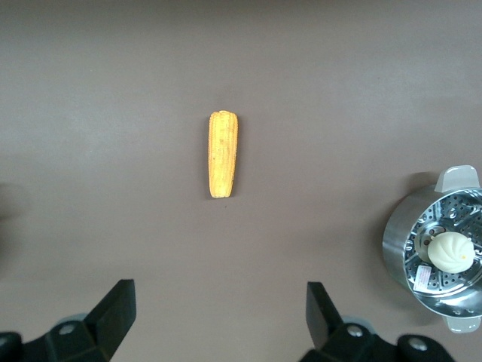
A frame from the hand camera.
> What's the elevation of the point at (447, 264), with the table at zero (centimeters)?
about 4.6 centimetres
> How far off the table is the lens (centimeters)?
about 56.2 centimetres
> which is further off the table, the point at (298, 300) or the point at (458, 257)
the point at (458, 257)
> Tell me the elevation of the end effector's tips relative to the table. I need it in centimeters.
about 40.6 centimetres
